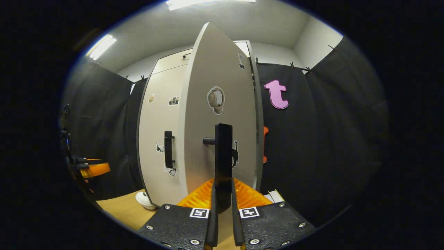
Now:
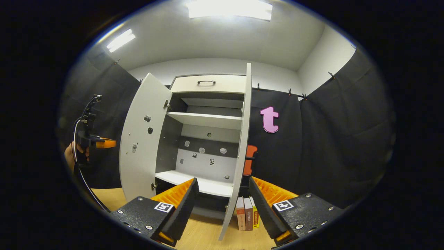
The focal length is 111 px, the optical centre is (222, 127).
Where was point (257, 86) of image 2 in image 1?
[256, 60]
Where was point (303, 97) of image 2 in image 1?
[307, 70]
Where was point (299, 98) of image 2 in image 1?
[303, 71]
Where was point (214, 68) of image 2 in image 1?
hidden
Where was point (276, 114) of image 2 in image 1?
[284, 88]
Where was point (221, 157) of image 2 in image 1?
hidden
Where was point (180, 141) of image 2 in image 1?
hidden
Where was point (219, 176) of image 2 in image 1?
hidden
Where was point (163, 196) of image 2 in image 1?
on the gripper
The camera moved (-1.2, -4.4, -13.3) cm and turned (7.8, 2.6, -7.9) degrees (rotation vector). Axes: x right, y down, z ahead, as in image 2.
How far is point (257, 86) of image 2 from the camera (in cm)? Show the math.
Same point in image 1: (256, 60)
Lens distortion: too large to triangulate
Depth ≈ 104.6 cm
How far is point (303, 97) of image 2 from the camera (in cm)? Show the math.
Same point in image 1: (307, 70)
Lens distortion: too large to triangulate
Depth ≈ 92.9 cm
